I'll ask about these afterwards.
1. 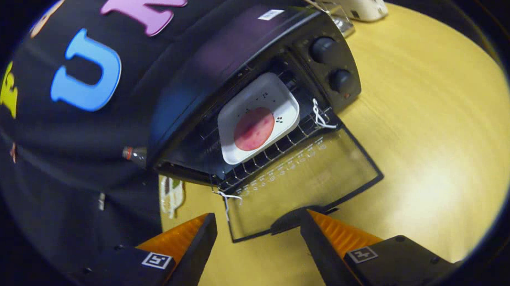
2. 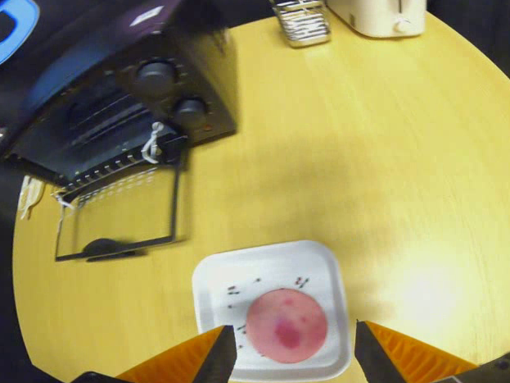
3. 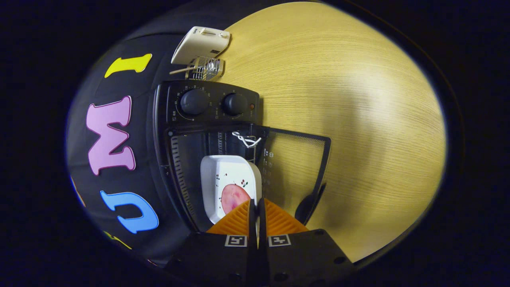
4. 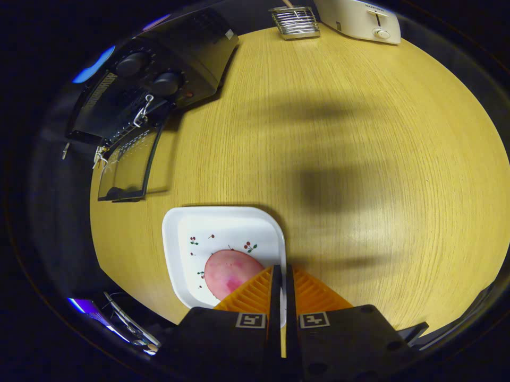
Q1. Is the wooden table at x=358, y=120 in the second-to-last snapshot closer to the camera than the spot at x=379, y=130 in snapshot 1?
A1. yes

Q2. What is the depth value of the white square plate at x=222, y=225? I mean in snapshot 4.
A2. 6.7 inches

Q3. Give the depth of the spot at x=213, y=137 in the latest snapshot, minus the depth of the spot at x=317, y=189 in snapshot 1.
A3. -2.3 inches

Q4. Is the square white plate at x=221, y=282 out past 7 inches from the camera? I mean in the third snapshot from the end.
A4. yes

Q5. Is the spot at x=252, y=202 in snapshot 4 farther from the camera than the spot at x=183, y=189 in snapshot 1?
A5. no

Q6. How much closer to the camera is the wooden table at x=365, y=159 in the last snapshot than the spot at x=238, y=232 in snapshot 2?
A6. 6.2 inches

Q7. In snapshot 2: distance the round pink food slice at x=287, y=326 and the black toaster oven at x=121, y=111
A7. 17.1 inches

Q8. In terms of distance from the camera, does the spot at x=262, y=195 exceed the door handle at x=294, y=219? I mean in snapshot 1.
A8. yes

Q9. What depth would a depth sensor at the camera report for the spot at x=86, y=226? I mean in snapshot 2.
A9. 14.9 inches

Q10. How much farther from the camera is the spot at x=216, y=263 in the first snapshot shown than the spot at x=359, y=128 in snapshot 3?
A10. 6.0 inches

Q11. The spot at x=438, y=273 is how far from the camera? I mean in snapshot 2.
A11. 8.0 inches

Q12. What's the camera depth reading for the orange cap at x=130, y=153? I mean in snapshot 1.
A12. 15.1 inches

